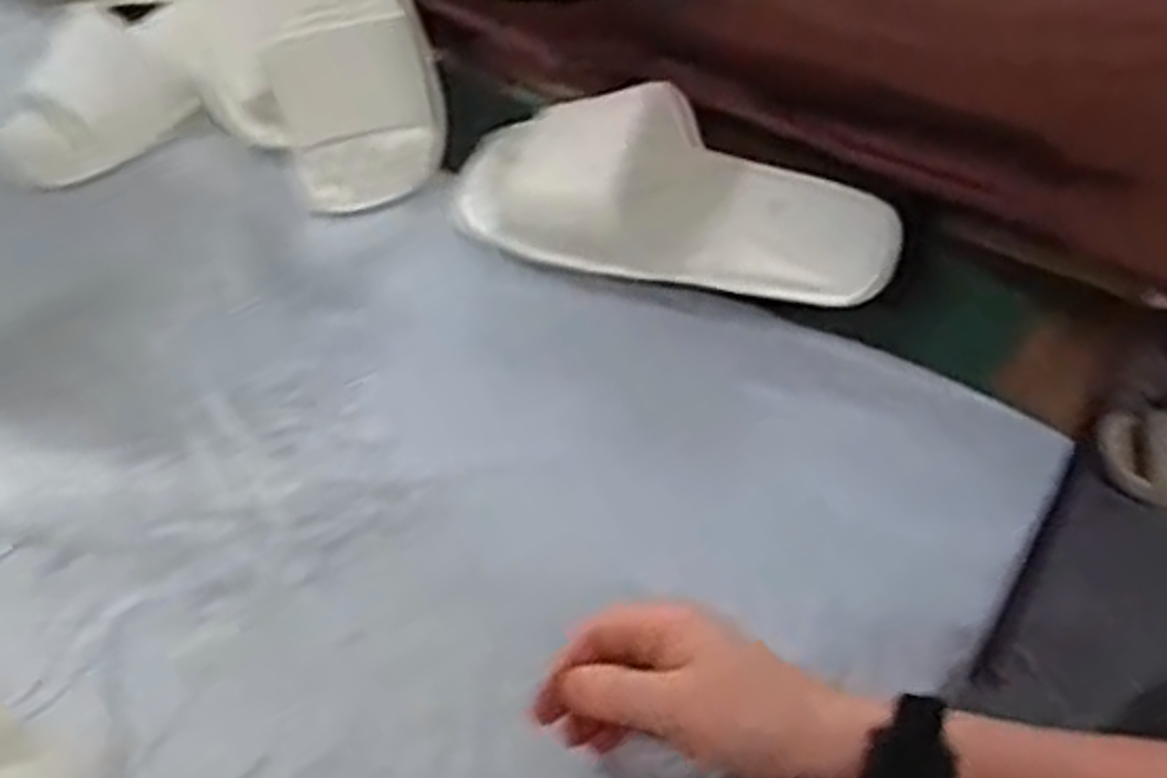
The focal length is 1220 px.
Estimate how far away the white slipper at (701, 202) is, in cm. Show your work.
Opposite edges: (462, 168), (905, 234)
Real span across the line of sight ~ 26.5 cm
Span in pixels = sqrt((905 - 462)**2 + (234 - 168)**2) = 448 px
Depth = focal length * real span / span in pixels = 1220 * 26.5 / 448 = 72.2 cm
